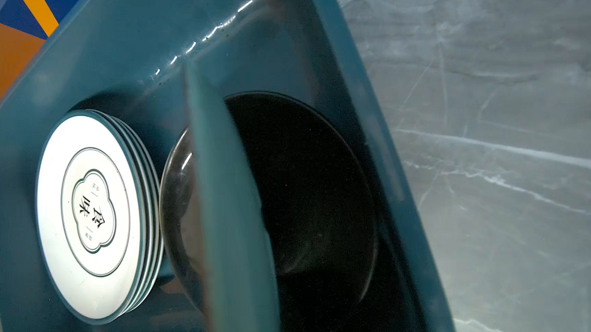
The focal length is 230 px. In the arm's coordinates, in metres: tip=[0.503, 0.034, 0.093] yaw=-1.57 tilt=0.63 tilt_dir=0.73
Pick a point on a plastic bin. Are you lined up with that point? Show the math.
Plastic bin: pixel (274, 43)
Where the gripper would land if it went straight down: (306, 239)
Offset right in the picture ≈ -0.021 m
Offset up in the picture ≈ 0.130 m
Picture right, in the arm's axes = (cos(yaw), sin(yaw)) = (cos(-1.57), sin(-1.57)) = (0.001, -1.000)
Picture up, in the arm's axes = (-sin(yaw), cos(yaw)) = (1.000, 0.001)
Move = offset right * picture right + offset up * picture up = -0.021 * (0.001, -1.000) + 0.130 * (1.000, 0.001) = (0.130, 0.021) m
Goal = tip + move = (0.503, 0.034) + (0.130, 0.021) = (0.633, 0.055) m
Distance to move = sqrt(0.130^2 + 0.021^2) = 0.132 m
Lined up (within 0.02 m)? 0.132 >= 0.02, so no
